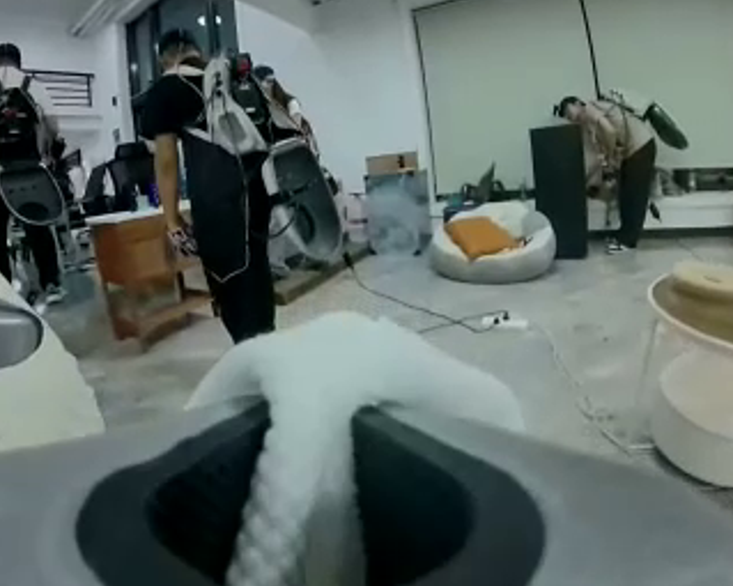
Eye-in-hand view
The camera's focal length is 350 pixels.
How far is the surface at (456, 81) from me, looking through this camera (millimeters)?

3279

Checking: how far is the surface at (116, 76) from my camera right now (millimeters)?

5143

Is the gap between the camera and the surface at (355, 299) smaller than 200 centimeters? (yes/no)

No

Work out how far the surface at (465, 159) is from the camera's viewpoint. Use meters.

3.562

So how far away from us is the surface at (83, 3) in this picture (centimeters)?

408.1

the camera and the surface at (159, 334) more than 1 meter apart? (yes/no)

Yes

